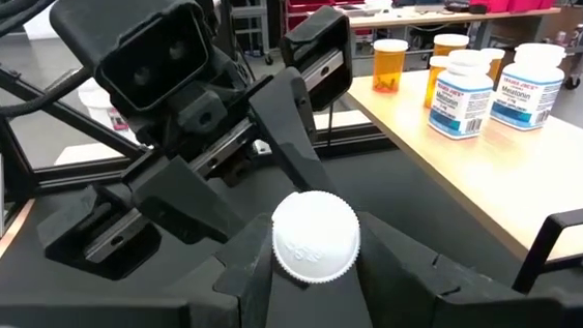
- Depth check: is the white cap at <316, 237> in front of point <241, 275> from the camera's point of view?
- nope
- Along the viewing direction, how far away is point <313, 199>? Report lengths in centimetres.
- ~10.1 centimetres
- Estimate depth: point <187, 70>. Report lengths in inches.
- ~6.0 inches
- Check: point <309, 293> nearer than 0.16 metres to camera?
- nope
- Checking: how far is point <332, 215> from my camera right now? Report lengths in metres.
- ~0.099 metres
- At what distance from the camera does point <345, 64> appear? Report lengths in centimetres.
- ~19.8 centimetres
